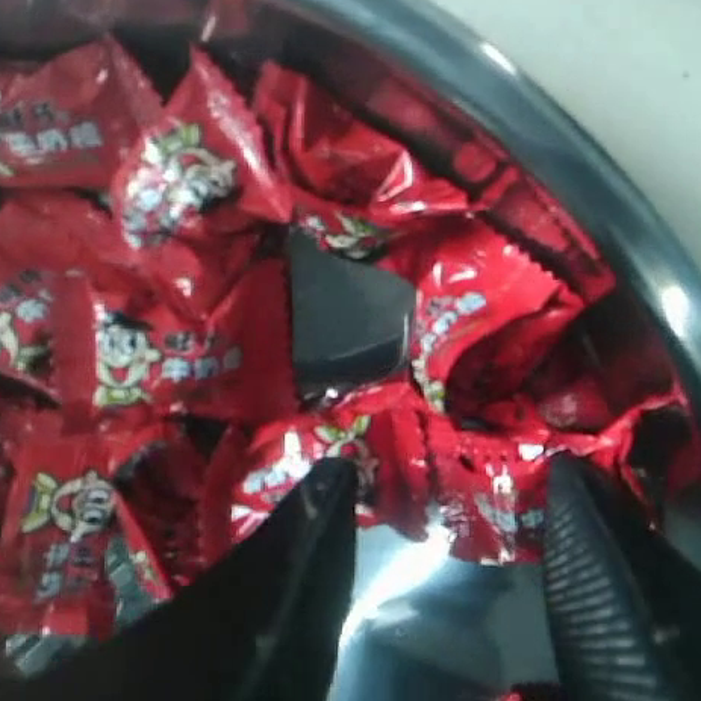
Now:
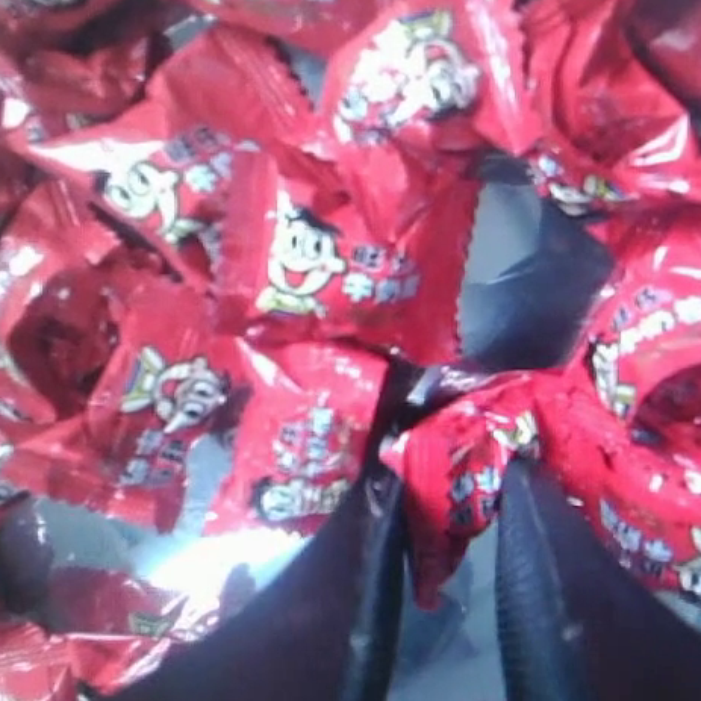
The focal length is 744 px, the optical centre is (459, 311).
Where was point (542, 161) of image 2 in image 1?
[309, 220]
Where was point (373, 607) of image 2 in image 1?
on the gripper
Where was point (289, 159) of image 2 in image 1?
[110, 275]
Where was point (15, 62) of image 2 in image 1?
out of view
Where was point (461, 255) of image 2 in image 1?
[282, 321]
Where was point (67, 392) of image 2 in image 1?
out of view
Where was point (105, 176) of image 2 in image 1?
out of view
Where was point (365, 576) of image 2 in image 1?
on the gripper
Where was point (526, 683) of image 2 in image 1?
on the gripper
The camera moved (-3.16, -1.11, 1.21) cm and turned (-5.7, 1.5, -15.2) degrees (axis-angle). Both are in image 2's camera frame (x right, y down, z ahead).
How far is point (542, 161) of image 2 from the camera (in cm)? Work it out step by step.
Match in image 1: (309, 220)
Lens distortion: small
Without the rotation = (309, 220) rotated by (5.7, -1.5, 15.2) degrees = (325, 104)
Disparity in x = 325 - 542 = -217 px
Pixels from centre = 325 - 459 = -134 px
Depth = (focal length * move right - pixels from centre * move ahead) / disparity = (744 * (-3.16) - (-134) * 1.21) / (-217) = (-2351.04 - (-162.14)) / (-217) = -2188.9 / (-217) = 10.1 cm
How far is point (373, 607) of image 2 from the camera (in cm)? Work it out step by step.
Match in image 1: it moves with the camera, so can't triangulate
Depth by eye: about 7.5 cm
